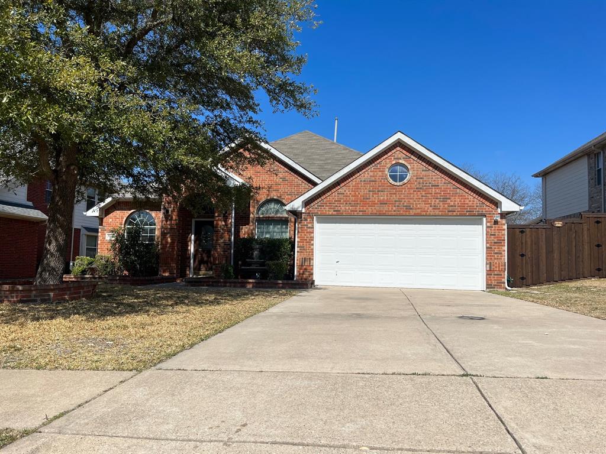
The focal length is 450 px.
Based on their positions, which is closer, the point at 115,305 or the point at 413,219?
the point at 115,305

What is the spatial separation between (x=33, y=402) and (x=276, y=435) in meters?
2.07

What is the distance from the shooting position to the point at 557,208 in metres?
24.6

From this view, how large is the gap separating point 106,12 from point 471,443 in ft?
33.2

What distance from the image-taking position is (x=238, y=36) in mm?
9102

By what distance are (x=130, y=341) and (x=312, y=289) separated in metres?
8.02

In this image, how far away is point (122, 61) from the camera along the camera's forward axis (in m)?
8.01

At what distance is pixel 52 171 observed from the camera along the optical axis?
9461 millimetres

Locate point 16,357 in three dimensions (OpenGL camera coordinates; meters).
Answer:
(-3.16, -1.44, -4.92)

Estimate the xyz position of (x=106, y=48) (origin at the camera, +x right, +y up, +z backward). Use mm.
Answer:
(-3658, 3328, -8281)

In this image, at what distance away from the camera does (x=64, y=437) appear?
2.93 meters

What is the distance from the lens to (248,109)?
10938 millimetres

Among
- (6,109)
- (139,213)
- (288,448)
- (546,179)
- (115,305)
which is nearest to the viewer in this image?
(288,448)

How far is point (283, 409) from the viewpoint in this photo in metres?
3.37

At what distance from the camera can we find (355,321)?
7.33m

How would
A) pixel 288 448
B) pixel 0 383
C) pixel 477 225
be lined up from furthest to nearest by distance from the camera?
pixel 477 225, pixel 0 383, pixel 288 448

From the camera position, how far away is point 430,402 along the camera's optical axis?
3492 mm

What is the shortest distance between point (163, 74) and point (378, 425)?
8.33 metres

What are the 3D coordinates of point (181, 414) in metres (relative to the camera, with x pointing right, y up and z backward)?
(-0.89, -1.39, -3.29)

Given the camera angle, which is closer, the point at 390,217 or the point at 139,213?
the point at 390,217

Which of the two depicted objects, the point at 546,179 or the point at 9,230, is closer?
the point at 9,230

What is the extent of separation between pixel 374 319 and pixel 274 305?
2.66 m

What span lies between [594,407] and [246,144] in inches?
362
